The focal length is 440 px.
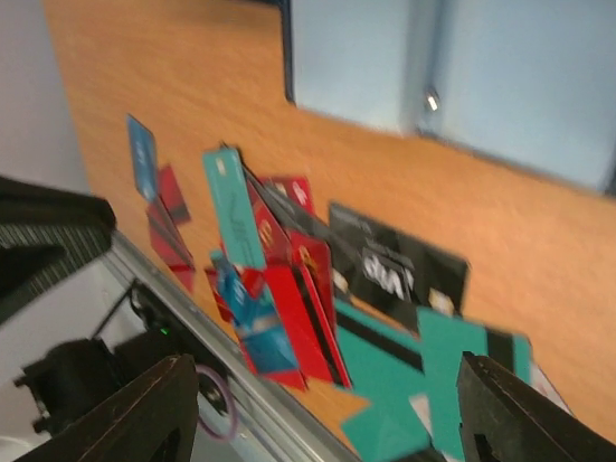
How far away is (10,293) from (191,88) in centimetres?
19.0

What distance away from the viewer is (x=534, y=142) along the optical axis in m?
0.132

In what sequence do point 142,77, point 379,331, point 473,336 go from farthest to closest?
point 142,77
point 379,331
point 473,336

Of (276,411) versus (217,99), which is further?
(276,411)

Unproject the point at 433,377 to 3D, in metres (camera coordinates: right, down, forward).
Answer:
(0.063, 0.074, 0.220)

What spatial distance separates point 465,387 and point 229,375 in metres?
0.374

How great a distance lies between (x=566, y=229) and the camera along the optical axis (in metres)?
0.146

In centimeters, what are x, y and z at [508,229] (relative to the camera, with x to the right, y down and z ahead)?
(7.6, 0.0, 16.3)

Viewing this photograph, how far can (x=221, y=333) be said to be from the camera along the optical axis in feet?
1.411

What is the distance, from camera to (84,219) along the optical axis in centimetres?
16.4

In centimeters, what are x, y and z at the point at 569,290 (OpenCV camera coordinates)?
(9.3, 2.1, 15.3)

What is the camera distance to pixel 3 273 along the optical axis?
17.0cm

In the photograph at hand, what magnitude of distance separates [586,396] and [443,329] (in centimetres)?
6.2

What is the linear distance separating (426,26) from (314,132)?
9.2cm

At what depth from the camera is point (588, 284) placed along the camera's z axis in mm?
147

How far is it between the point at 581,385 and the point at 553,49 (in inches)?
4.80

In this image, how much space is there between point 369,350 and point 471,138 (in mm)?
146

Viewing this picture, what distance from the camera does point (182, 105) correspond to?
1.073 feet

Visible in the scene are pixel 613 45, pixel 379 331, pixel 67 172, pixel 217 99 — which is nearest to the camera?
pixel 613 45

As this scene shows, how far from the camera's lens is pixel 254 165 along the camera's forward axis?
0.919 feet

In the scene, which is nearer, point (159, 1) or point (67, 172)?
point (159, 1)

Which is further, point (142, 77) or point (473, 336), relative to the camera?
point (142, 77)

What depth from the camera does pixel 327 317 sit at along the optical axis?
27.1cm
